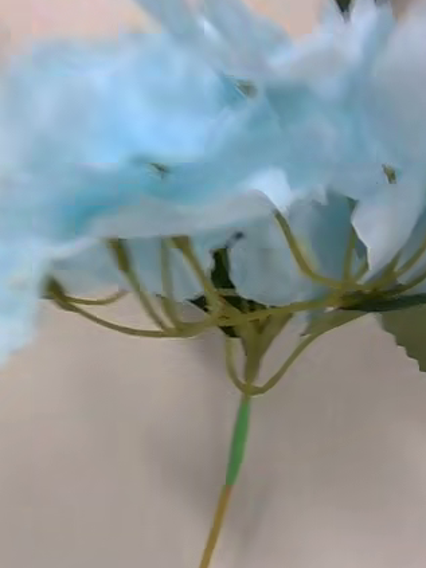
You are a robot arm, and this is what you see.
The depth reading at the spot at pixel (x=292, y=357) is 0.20 metres.
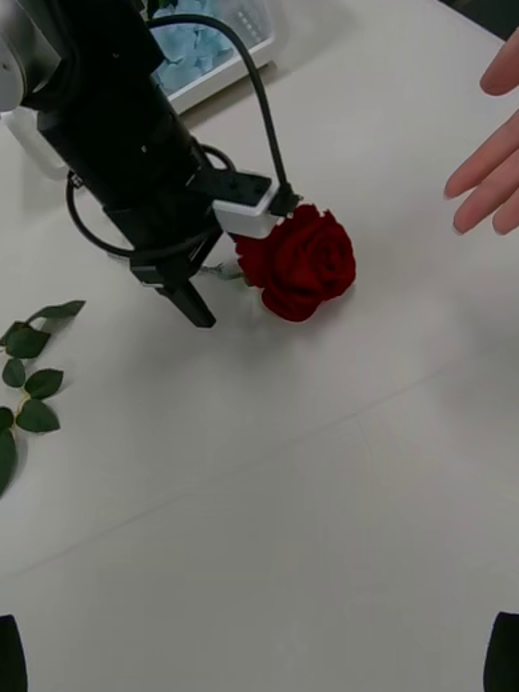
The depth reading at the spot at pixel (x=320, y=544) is 0.34 metres.
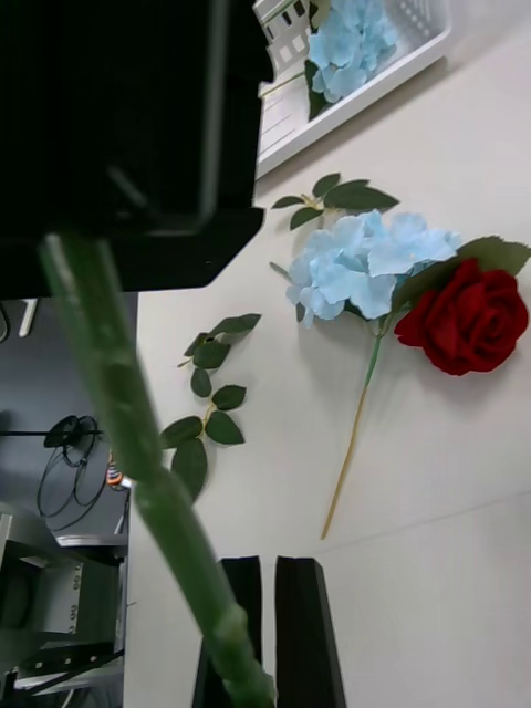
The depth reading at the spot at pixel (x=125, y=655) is 0.42 metres.
